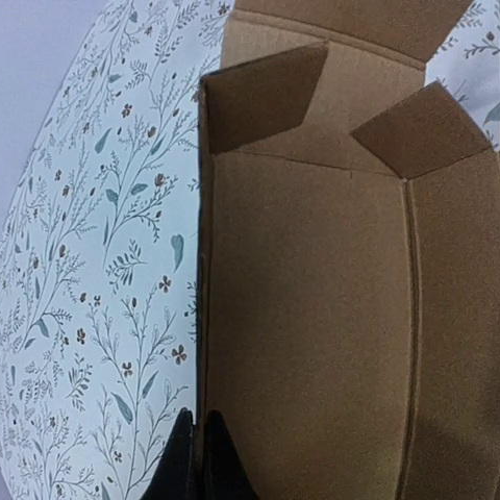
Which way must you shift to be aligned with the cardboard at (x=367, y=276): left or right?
To line up with the cardboard at (x=367, y=276), the gripper must shift right.
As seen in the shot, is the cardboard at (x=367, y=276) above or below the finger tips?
The cardboard at (x=367, y=276) appears above the finger tips in the shot.
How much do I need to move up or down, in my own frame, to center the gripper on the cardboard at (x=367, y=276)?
In end-effector coordinates, the vertical delta from the gripper's pointing axis to the cardboard at (x=367, y=276) is 19 mm up.
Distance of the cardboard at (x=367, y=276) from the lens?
Along the camera's viewing axis, the cardboard at (x=367, y=276) is 133 mm out.
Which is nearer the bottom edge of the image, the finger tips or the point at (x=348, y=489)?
The point at (x=348, y=489) is closer to the bottom edge than the finger tips.
